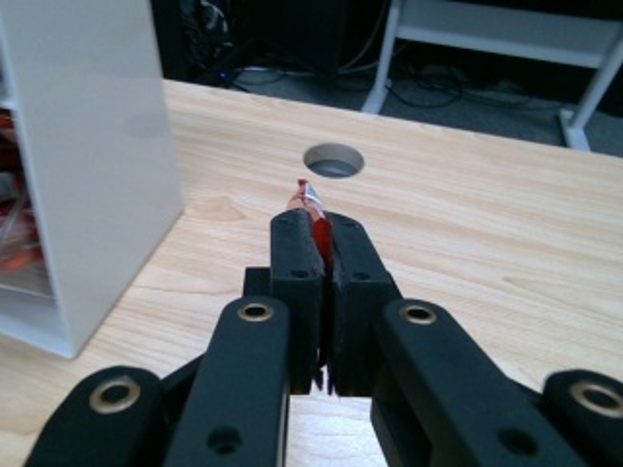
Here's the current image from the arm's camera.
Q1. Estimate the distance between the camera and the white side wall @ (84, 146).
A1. The camera is 7.1 inches from the white side wall @ (84, 146).

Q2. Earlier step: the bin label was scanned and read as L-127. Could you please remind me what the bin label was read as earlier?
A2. L-127

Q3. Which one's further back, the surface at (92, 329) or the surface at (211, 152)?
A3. I think the surface at (211, 152).

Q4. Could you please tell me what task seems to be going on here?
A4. The gripper seems to be picking up or moving a small red wrapped item at the table.

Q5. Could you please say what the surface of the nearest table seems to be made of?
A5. It seems to be made of light wood or a wood-look laminate.

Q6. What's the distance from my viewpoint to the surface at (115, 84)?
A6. The surface at (115, 84) sits about 7.6 inches away.

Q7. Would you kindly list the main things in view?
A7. Black gripper, red wrapped item, wooden-look table, white box-like unit, cables, white table legs

